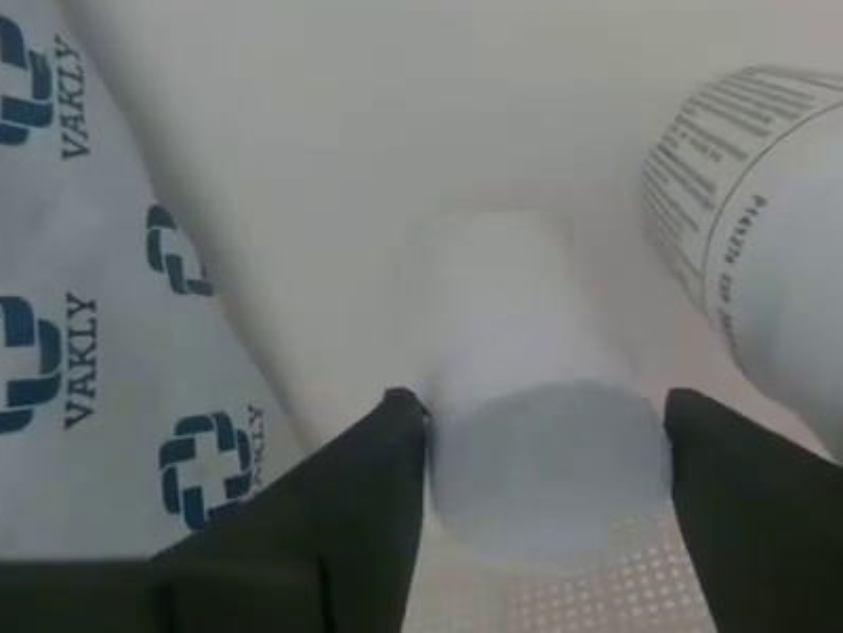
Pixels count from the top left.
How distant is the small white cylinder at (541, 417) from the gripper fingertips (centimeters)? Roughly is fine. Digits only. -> 2
